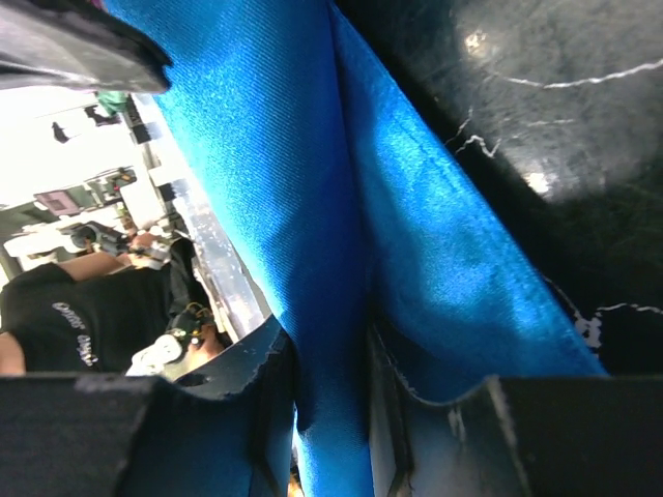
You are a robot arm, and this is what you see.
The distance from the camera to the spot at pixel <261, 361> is 8.5 centimeters.
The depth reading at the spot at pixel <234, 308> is 55.7 centimeters.
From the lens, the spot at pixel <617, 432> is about 3.1 centimeters away.
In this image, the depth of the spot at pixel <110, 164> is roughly 271.7 centimeters.
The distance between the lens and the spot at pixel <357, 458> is 12.4 centimeters.
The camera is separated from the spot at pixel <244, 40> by 7.5 centimeters.
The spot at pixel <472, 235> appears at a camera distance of 7.5 centimeters.
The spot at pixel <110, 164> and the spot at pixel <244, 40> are 309.2 centimeters apart.
